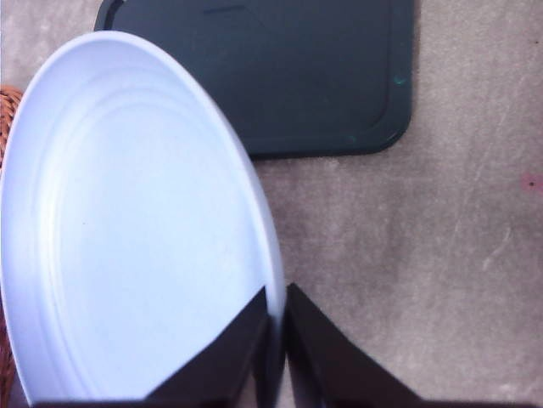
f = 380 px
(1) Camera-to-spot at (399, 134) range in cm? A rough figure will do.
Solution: 21
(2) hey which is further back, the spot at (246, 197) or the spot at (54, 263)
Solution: spot at (54, 263)
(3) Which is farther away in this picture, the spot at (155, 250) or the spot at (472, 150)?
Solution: spot at (472, 150)
